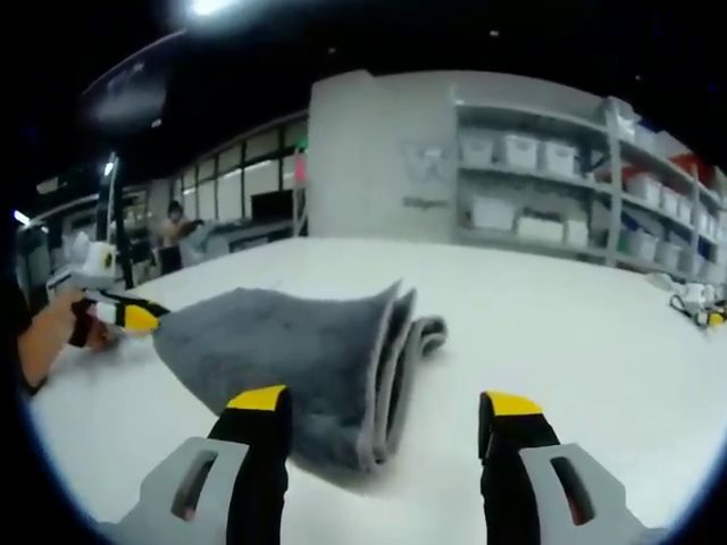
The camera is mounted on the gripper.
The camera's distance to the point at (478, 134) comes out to 1.96 meters.
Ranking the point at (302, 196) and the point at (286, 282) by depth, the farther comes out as the point at (302, 196).
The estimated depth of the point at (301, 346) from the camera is 0.18 meters.
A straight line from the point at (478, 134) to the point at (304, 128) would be 2.61 meters long.
